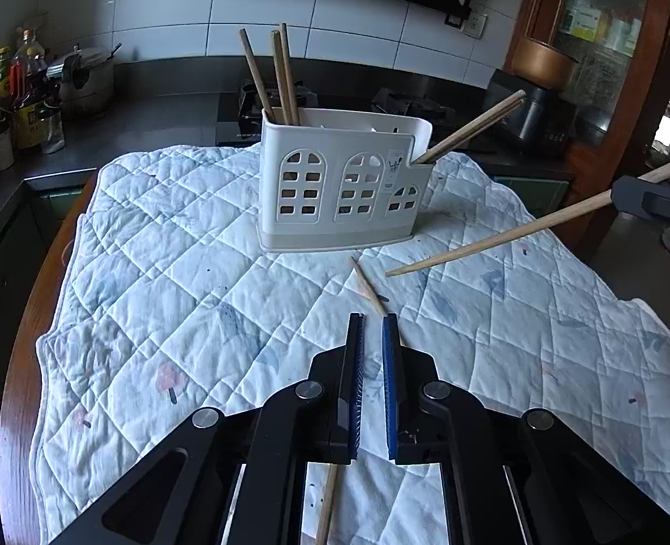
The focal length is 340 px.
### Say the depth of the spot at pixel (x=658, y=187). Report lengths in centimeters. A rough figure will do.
10 centimeters

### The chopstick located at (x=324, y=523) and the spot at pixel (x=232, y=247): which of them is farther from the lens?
The spot at pixel (x=232, y=247)

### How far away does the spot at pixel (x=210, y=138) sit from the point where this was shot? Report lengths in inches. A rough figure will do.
25 inches

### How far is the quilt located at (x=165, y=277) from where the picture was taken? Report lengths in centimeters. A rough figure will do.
32 centimeters

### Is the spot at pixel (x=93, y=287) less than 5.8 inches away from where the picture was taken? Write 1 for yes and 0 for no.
0

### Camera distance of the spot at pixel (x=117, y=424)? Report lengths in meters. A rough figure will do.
0.20 meters

